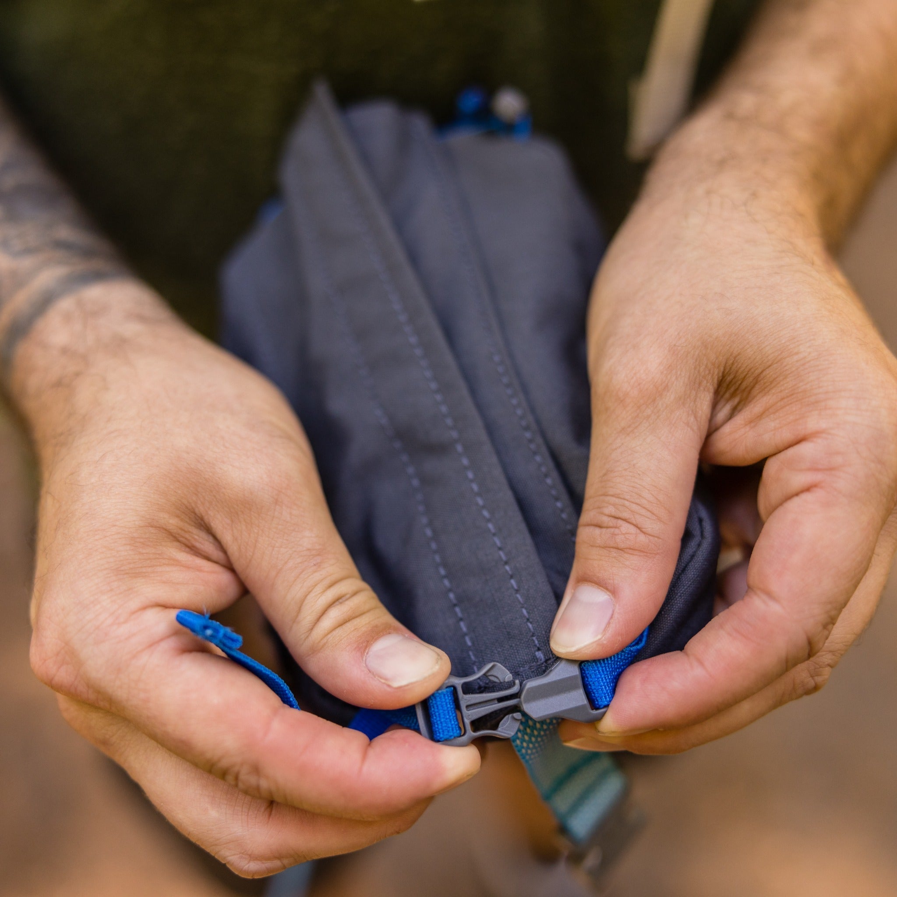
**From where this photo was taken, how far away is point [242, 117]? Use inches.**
13.8 inches or so.

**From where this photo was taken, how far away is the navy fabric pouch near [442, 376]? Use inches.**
9.9 inches or so.

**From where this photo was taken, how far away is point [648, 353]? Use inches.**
9.0 inches or so.

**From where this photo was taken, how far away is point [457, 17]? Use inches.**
13.0 inches or so.

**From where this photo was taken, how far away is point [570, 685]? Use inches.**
8.4 inches or so.

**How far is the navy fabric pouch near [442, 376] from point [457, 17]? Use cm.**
Just about 15.7 centimeters.

